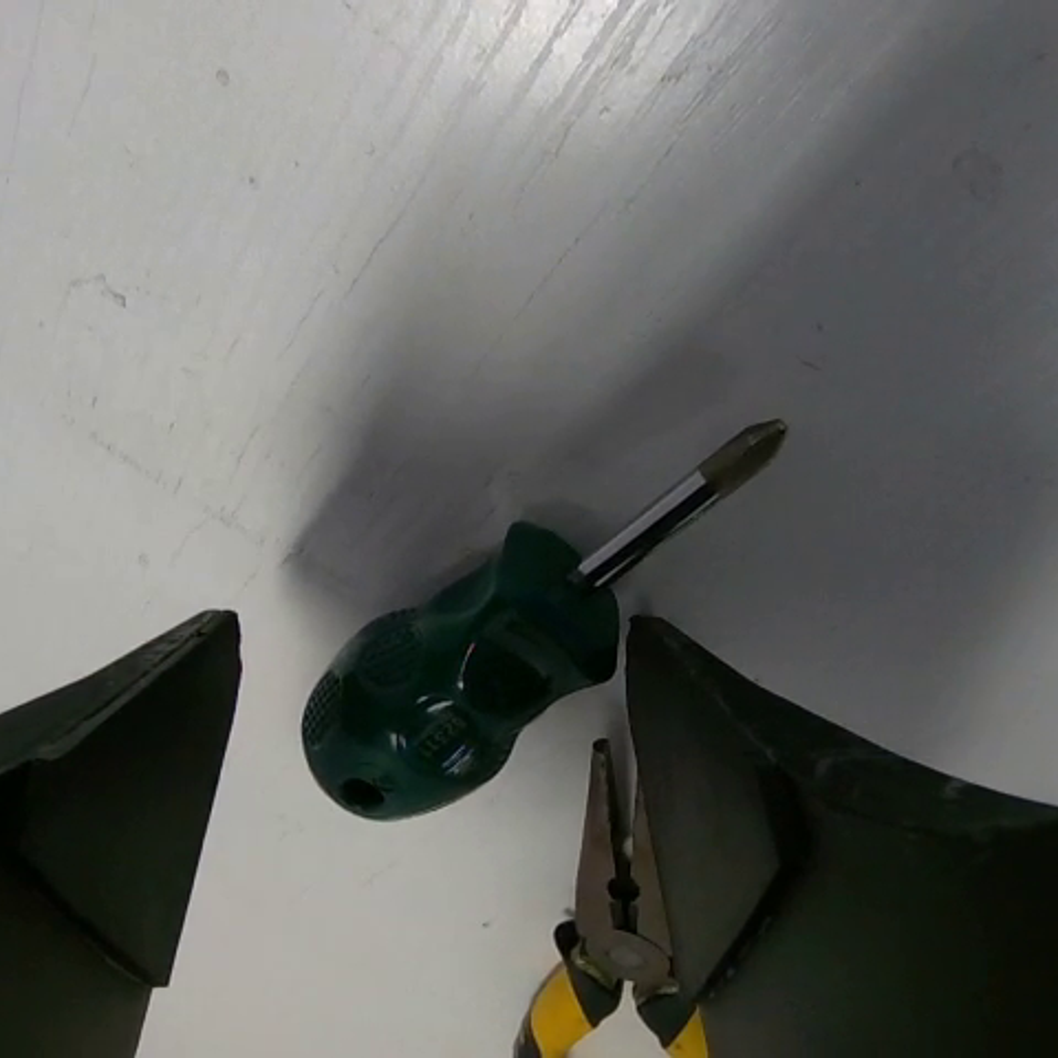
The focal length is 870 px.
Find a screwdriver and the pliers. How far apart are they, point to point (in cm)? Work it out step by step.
Screwdriver: pixel (419, 710), depth ≈ 13.4 cm
Pliers: pixel (616, 942), depth ≈ 18.4 cm
Difference in the image plane ≈ 7.2 cm
Depth difference = 18.4 - 13.4 = 5.0 cm
Distance = √(difference in the image plane² + depth difference²) = √(7.2² + 5.0²) = 8.8 cm
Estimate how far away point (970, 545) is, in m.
0.123
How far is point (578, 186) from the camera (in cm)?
11.2
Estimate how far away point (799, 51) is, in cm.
9.6
